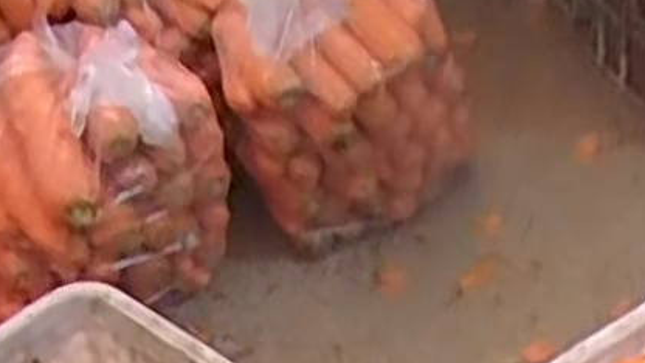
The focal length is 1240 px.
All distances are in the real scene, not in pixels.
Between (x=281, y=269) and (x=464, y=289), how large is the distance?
0.708ft

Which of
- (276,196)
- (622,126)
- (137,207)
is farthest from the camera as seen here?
(622,126)

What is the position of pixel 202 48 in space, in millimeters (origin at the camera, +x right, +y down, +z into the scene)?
(-149, -164, 1540)

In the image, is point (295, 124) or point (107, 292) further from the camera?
point (295, 124)

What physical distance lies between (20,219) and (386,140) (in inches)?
16.40

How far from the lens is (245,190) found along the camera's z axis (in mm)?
1495

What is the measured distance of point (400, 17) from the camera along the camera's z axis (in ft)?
4.73

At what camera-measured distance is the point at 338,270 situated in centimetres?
140.3

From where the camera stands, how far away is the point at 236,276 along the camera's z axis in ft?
4.84

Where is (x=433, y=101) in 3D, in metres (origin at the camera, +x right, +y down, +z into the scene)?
(0.130, -0.094, 1.455)

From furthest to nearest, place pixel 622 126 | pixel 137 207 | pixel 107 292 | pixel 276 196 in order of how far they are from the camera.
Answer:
pixel 622 126, pixel 276 196, pixel 137 207, pixel 107 292

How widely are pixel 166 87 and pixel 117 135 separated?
12.6 cm

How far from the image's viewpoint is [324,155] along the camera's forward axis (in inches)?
55.85

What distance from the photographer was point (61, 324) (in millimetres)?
1022

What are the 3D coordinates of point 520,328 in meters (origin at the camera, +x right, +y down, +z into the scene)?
(0.215, 0.159, 1.339)

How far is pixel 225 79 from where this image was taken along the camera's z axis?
1448mm

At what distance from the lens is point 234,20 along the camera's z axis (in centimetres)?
142.5

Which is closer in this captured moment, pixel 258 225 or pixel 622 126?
pixel 258 225

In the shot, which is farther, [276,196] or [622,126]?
[622,126]

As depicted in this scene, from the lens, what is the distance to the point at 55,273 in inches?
51.45

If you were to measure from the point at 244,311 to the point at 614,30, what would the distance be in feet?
2.66

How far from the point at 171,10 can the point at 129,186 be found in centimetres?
35.0

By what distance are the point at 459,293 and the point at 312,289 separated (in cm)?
16.4
